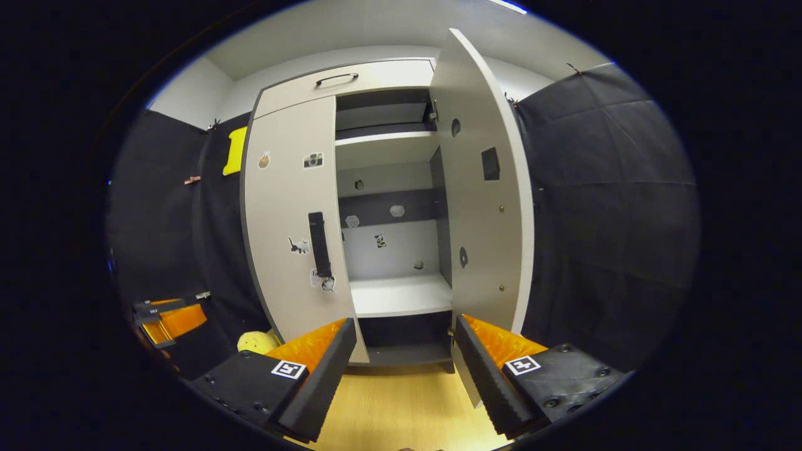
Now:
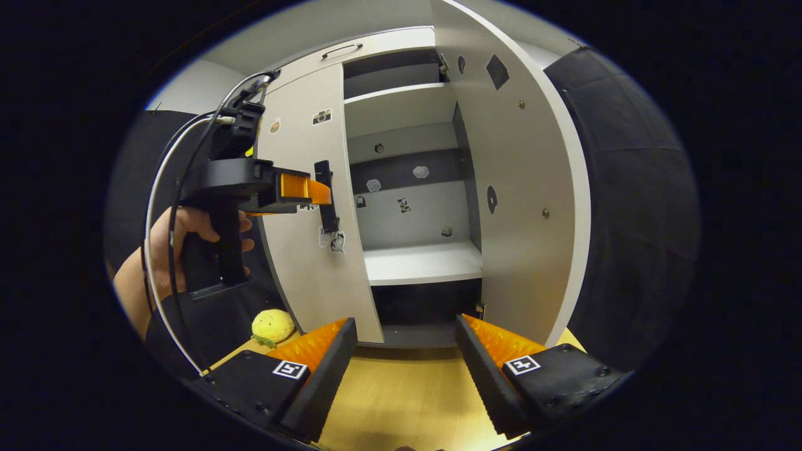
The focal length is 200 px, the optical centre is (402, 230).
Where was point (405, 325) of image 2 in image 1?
[388, 346]
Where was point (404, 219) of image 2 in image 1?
[380, 254]
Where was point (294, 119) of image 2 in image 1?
[284, 157]
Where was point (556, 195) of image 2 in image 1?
[510, 279]
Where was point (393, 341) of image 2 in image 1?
[378, 360]
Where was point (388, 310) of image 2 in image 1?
[371, 335]
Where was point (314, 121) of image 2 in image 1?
[305, 164]
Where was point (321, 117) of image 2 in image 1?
[312, 161]
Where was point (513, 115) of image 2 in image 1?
[492, 208]
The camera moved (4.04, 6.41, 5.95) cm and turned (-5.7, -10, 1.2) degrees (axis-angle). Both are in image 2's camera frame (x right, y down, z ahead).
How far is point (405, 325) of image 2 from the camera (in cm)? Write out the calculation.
In image 1: (388, 346)
Lens distortion: too large to triangulate
Depth by eye ≈ 49.9 cm
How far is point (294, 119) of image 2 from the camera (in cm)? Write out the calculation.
In image 1: (284, 157)
Lens distortion: too large to triangulate
Depth by eye ≈ 31.2 cm
